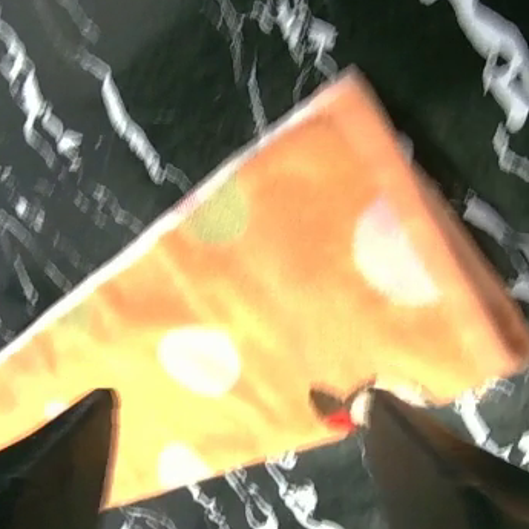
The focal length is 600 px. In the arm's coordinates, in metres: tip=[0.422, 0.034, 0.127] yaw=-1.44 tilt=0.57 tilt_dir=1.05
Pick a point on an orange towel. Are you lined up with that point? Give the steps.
Orange towel: pixel (313, 278)
Spot straight below the gripper: (365, 252)
Offset right in the image: about -0.020 m
Offset up in the image: about -0.015 m
Image right, in the arm's axes = (cos(yaw), sin(yaw)) = (cos(-1.44), sin(-1.44)) = (0.130, -0.991)
Image up, in the arm's axes = (-sin(yaw), cos(yaw)) = (0.991, 0.130)
Move = offset right * image right + offset up * image up = -0.020 * (0.130, -0.991) + (-0.015) * (0.991, 0.130) = (-0.017, 0.018) m
Goal = tip + move = (0.422, 0.034) + (-0.017, 0.018) = (0.405, 0.052) m
Length of the move = sqrt((-0.017)^2 + 0.018^2) = 0.025 m
Lined up (within 0.02 m)? 0.025 >= 0.02, so no
